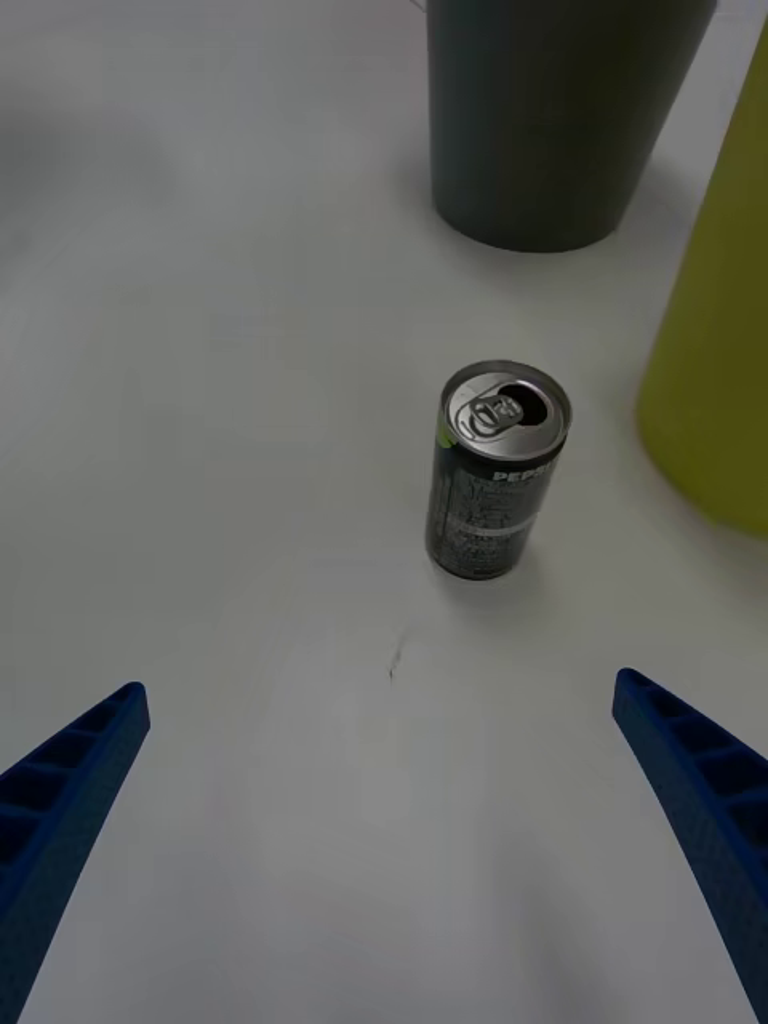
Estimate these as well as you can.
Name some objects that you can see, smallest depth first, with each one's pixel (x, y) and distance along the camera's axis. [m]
yellow cup: [703, 405]; 0.306 m
dark gray cup: [548, 117]; 0.384 m

